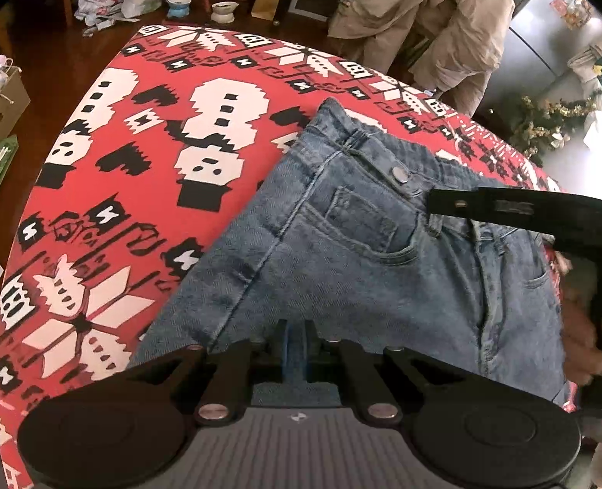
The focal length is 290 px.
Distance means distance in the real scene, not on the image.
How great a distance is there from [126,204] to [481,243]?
1.013 ft

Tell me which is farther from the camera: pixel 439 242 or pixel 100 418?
pixel 439 242

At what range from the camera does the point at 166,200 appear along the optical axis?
0.18 meters

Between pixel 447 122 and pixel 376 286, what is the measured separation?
0.29 meters

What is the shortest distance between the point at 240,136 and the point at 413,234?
0.16m

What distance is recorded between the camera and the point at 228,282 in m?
0.16

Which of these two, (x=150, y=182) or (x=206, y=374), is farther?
(x=150, y=182)

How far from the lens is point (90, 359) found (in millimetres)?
131

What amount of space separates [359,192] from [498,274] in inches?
7.01

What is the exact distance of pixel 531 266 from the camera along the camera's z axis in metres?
0.28

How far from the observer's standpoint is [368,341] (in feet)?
0.58

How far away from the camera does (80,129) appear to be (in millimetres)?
176

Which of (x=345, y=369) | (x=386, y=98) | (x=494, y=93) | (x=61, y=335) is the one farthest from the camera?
(x=494, y=93)

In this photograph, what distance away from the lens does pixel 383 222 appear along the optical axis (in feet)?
0.72

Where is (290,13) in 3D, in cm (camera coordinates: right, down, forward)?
(-5.6, -130.7, 123.2)

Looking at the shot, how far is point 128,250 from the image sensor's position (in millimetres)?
163

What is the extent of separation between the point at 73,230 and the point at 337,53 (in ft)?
3.93

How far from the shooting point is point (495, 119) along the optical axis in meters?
1.27

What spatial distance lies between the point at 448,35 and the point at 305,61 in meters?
0.74

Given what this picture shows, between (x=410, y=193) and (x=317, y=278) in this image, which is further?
(x=410, y=193)

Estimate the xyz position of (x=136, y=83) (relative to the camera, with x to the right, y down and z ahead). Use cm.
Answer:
(-15.4, -15.5, 20.8)

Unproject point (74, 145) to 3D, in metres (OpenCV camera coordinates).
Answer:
(-0.184, -0.084, 0.170)

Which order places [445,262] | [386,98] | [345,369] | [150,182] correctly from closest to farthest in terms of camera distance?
1. [345,369]
2. [150,182]
3. [445,262]
4. [386,98]
